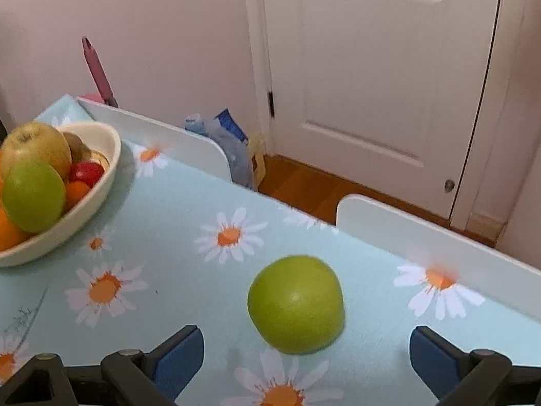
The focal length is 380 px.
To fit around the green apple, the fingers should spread 2.0 inches.
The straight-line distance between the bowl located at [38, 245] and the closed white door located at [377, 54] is 41.7 inches.
